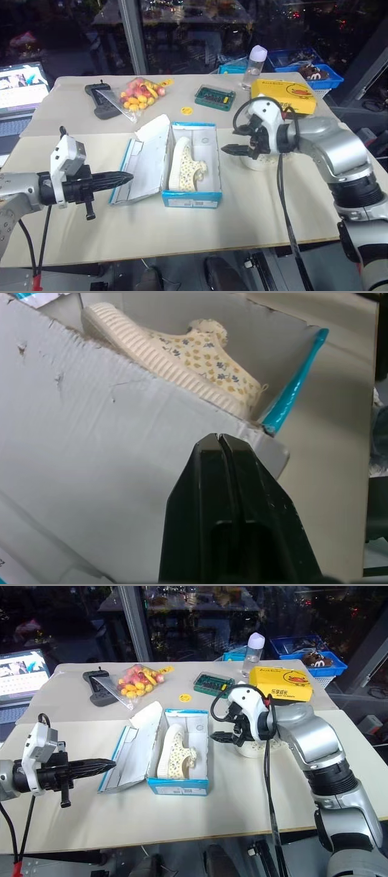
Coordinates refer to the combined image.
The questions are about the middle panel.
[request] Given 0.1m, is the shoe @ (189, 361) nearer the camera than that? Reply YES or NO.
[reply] NO
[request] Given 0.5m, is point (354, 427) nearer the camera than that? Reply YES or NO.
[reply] YES
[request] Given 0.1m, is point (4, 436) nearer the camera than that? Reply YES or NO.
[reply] NO
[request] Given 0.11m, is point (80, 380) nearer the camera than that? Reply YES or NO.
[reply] NO
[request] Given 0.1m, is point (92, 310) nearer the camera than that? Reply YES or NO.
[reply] NO
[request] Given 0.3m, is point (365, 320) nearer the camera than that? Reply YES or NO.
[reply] NO
